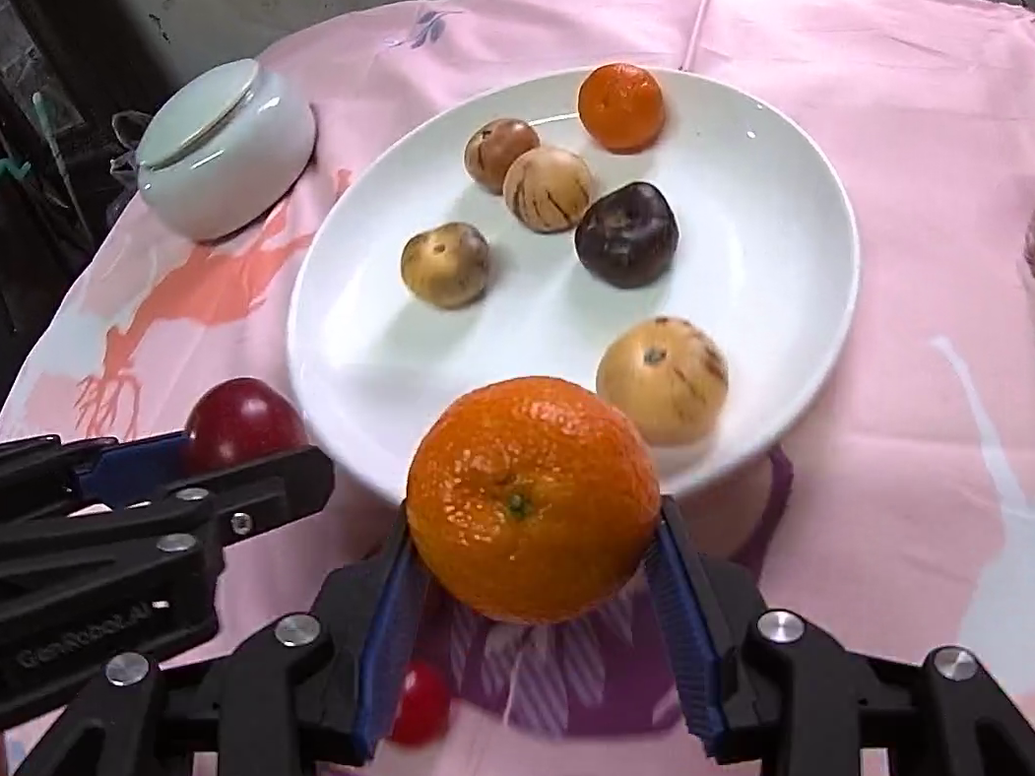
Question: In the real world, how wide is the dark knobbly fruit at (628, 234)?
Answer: about 4.4cm

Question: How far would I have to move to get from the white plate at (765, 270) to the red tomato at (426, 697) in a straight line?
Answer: about 21.3cm

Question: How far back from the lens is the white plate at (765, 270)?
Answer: about 24.5cm

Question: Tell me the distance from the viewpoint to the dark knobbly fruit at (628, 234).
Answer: about 24.6cm

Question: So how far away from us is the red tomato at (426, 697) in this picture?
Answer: about 17.8cm

